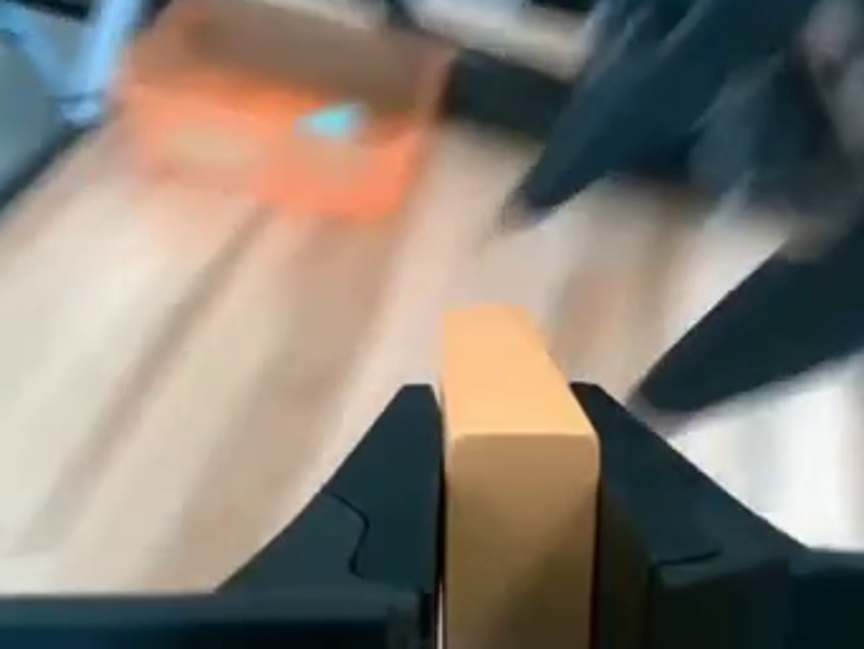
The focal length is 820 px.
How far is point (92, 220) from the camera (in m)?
0.49
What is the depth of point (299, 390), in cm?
42.4
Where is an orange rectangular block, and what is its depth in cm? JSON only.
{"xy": [521, 440], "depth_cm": 7.9}
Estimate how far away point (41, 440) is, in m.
0.39
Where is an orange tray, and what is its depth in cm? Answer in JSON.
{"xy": [279, 99], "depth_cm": 57.6}
